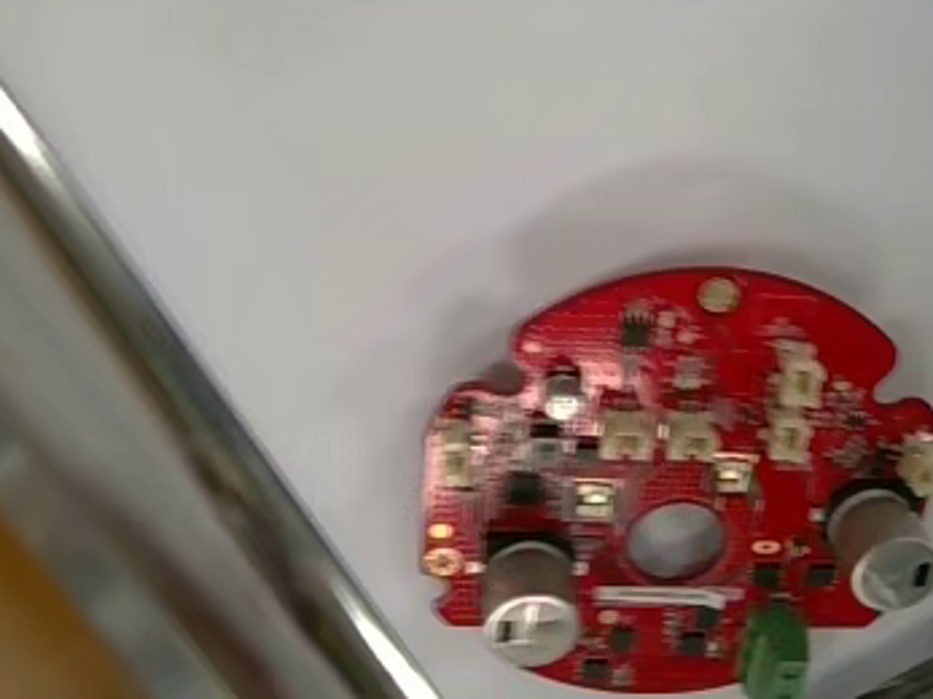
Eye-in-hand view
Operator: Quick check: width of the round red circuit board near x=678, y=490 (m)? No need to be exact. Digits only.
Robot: 0.09
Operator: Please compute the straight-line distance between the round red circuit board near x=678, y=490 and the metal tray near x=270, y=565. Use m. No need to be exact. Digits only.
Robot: 0.07
